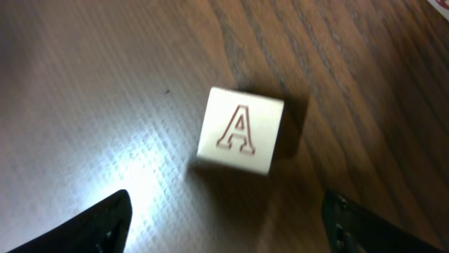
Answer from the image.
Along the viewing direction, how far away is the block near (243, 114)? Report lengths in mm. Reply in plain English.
In camera coordinates, the block near (243, 114) has a depth of 92 millimeters.
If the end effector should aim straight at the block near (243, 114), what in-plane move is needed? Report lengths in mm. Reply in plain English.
You point straight at the block near (243, 114) after moving 9 millimeters right and 37 millimeters up.
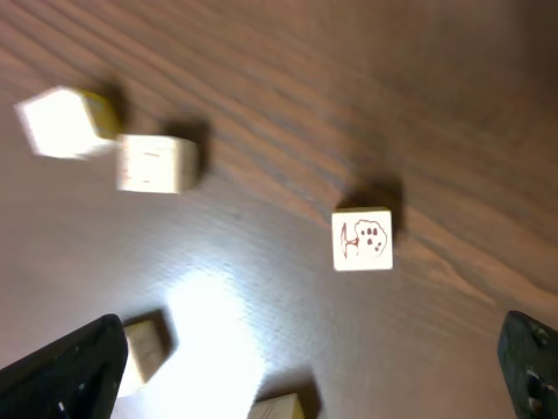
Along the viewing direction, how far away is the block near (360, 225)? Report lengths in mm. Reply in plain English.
In camera coordinates, the block near (360, 225) has a depth of 199 millimeters.
